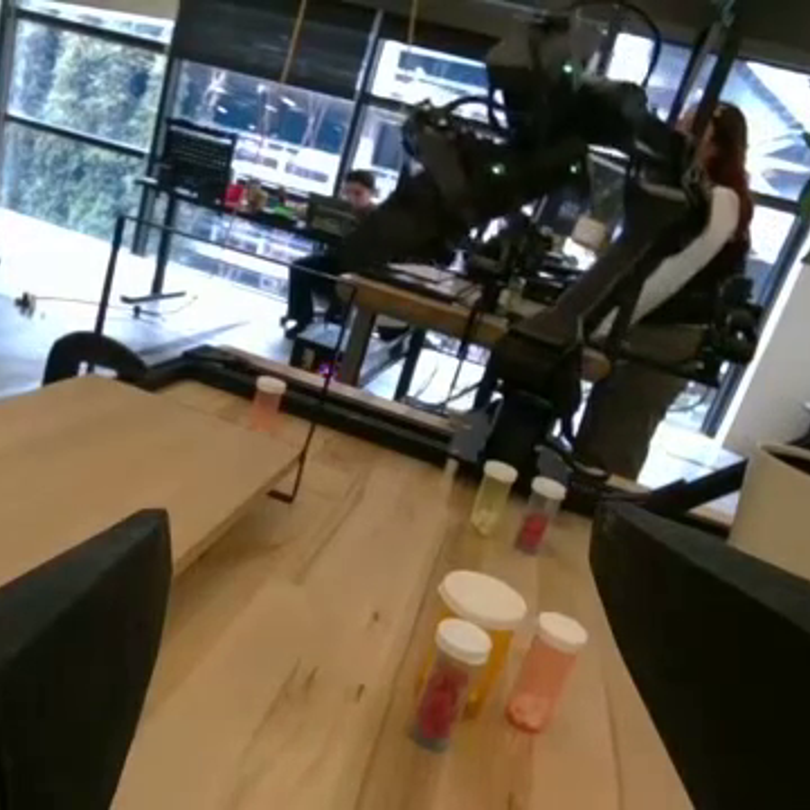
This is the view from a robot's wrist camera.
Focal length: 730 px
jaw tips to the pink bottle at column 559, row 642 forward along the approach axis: 0.221 m
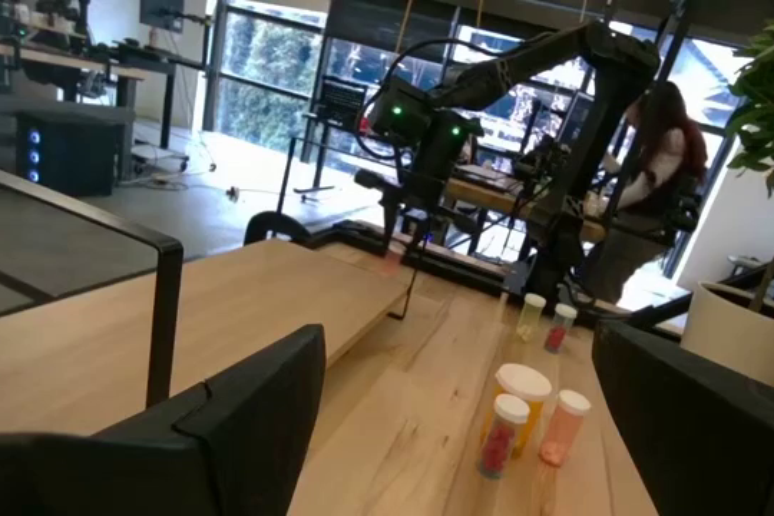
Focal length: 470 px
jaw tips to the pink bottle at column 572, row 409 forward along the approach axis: 0.221 m
